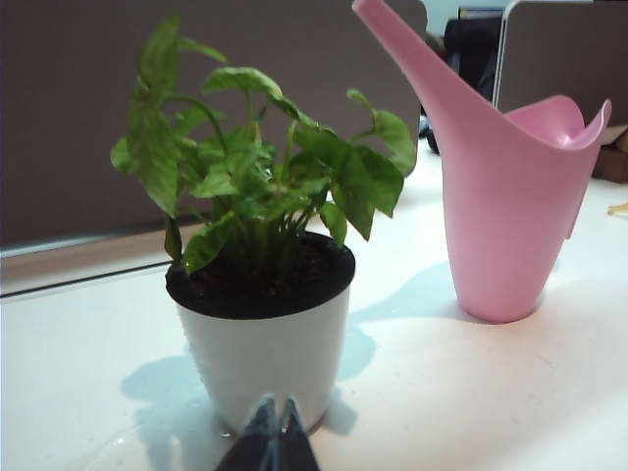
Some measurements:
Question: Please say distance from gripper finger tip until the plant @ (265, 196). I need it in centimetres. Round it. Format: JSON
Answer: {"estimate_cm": 16}

